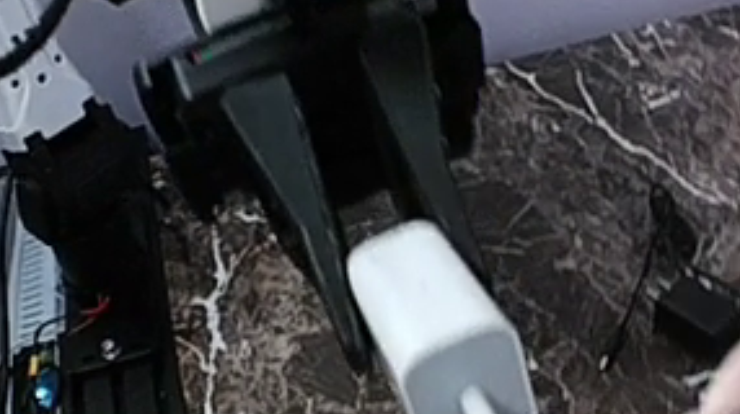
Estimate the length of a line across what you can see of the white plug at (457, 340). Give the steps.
Physical size ≈ 2.6 cm
Edges: (389, 372), (504, 319)
Size in pixels = √((504 - 389)² + (372 - 319)²) = 127 px
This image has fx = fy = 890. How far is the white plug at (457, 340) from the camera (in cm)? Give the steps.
Distance = focal length · physical size / size in pixels = 890 · 2.6 / 127 = 18.2 cm
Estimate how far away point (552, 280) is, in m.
0.61
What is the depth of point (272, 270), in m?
0.65
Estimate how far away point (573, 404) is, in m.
0.53
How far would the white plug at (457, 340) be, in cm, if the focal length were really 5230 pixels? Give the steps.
Distance = focal length · physical size / size in pixels = 5230 · 2.6 / 127 = 107.1 cm
